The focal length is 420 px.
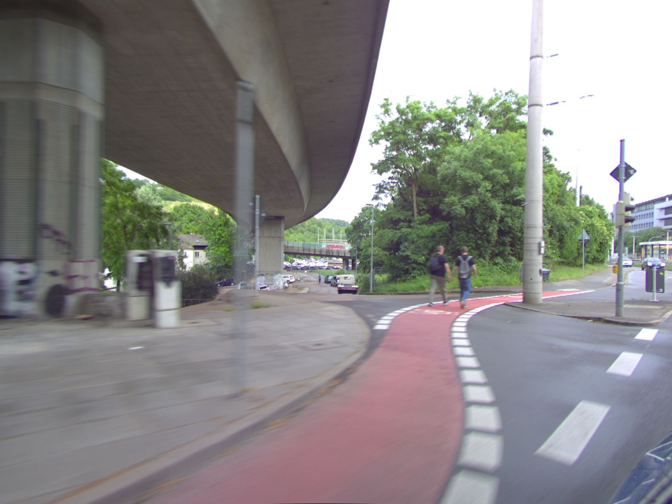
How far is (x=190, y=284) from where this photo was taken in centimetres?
4770

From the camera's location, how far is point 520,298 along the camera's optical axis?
1600 cm

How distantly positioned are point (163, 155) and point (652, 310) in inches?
859

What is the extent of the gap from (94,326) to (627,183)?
1211 cm

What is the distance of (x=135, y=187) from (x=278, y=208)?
80.0ft

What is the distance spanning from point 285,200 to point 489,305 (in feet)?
115

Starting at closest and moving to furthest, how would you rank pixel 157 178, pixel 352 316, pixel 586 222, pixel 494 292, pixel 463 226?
pixel 352 316, pixel 494 292, pixel 463 226, pixel 157 178, pixel 586 222

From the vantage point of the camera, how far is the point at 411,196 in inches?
1170

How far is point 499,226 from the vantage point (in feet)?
79.5

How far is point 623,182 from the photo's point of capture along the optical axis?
10225mm

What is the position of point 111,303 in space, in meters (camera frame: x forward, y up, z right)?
(8.50, -1.01, -4.65)

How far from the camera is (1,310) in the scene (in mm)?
8112

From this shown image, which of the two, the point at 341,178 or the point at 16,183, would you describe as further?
the point at 341,178

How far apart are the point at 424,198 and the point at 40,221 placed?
1033 inches

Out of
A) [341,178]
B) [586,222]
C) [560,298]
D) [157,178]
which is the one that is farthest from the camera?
[341,178]

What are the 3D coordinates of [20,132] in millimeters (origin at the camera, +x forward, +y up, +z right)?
(8075, 2292, -6260)

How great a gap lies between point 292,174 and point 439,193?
37.3 ft

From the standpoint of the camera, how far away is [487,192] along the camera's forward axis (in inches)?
896

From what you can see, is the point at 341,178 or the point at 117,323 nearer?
the point at 117,323

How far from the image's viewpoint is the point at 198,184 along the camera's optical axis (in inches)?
1269

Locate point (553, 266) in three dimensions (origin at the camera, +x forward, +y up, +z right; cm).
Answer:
(2797, -91, 1436)

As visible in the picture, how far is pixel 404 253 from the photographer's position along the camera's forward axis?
26889 mm

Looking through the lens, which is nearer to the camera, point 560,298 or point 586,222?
point 560,298
